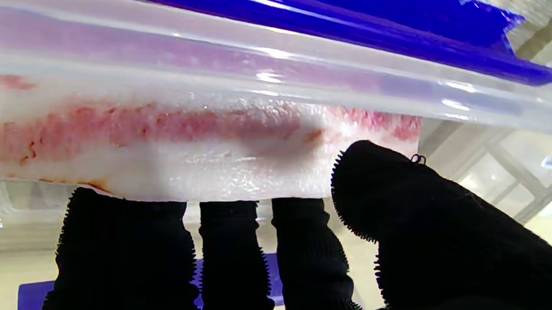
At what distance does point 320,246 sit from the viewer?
0.117 m

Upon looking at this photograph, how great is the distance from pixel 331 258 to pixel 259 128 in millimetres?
47

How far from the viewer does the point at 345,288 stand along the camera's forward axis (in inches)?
4.33

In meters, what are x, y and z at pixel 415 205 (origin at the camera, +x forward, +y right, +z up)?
(0.071, 0.026, -0.010)

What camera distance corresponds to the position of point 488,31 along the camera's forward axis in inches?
5.15

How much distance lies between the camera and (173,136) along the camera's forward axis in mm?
93

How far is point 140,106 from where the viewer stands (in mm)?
89

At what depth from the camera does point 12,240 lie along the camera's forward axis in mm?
157

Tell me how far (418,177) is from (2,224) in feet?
0.527

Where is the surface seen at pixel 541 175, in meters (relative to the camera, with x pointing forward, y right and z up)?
(0.154, 0.108, -0.008)

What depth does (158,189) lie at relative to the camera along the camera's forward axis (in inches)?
3.76

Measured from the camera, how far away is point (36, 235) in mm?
160

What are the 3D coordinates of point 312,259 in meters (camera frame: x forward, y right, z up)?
(0.114, 0.011, -0.032)

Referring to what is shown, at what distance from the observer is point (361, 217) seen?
0.265ft

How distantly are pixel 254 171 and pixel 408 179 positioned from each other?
0.043 m

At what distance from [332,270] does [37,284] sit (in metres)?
0.115

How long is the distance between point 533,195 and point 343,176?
111 millimetres

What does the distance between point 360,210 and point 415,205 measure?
0.013 m
